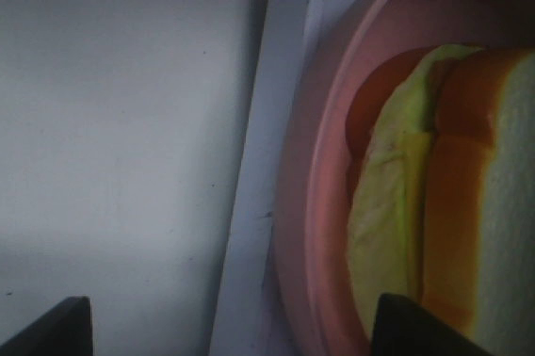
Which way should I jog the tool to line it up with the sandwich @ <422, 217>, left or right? For the sandwich @ <422, 217>, it's right.
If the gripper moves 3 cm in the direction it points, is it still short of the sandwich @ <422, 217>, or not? yes
